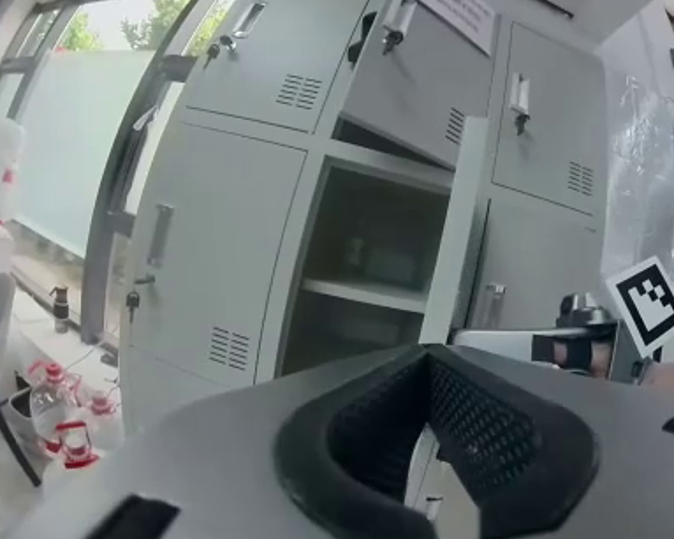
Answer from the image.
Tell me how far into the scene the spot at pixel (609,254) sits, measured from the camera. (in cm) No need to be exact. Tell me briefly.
Seen from the camera, the spot at pixel (609,254) lies at a depth of 44 centimeters.
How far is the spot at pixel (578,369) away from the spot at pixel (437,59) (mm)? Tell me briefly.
The spot at pixel (578,369) and the spot at pixel (437,59) are 474 millimeters apart.
